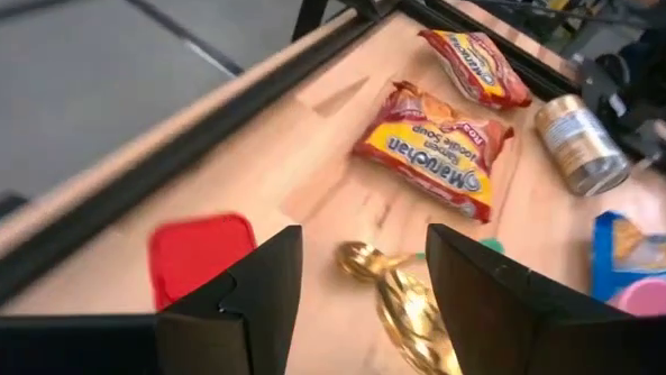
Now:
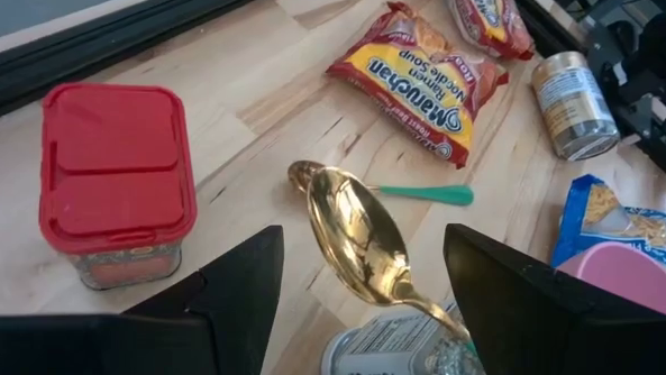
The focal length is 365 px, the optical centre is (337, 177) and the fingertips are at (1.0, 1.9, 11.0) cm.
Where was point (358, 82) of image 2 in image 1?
[380, 159]
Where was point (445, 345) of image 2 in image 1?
out of view
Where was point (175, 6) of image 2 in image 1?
[213, 123]
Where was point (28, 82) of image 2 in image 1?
[106, 214]
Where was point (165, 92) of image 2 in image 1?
[236, 216]
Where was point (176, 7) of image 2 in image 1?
[214, 125]
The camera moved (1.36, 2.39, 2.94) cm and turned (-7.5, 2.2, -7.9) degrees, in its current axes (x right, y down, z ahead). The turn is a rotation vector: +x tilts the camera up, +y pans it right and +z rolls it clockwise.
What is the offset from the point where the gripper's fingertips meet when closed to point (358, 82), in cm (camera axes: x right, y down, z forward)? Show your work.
Same point in image 1: (380, 159)
Lens distortion: small
Without the rotation = (380, 159) rotated by (7.5, -2.2, 7.9) degrees = (372, 116)
Shift in y = 116 − 82 = 34 px
Pixels from centre = 116 − 177 = -61 px
Depth = (focal length × move down − pixels from centre × move ahead) ÷ shift = (365 × 2.39 − (-61) × 2.94) ÷ 34 = (872.35 − (-179.34)) ÷ 34 = 1051.69 ÷ 34 = 30.9 cm
Right of the camera = (x − centre x) × depth ÷ focal length = (358 − 337) × 30.9 ÷ 365 = 1.8 cm
Down from the camera = (y − centre y) × depth ÷ focal length = (82 − 177) × 30.9 ÷ 365 = -8.0 cm
From the fingertips = (right, down, depth) − fingertips = (1.8, -8.0, 30.9) − (1.0, 1.9, 11.0) = (0.8, -9.9, 19.9) cm
Between the fingers? no
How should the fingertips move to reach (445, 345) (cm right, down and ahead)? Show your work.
Same point in image 1: out of view, so can't triangulate
Estimated depth ≈ 13.1 cm
Right of the camera = (x − centre x) × depth ÷ focal length = (445 − 337) × 13.1 ÷ 365 = 3.9 cm
Down from the camera = (y − centre y) × depth ÷ focal length = (345 − 177) × 13.1 ÷ 365 = 6.0 cm
From the fingertips = (right, down, depth) − fingertips = (3.9, 6.0, 13.1) − (1.0, 1.9, 11.0) = (2.9, 4.1, 2.1) cm
Between the fingers? no
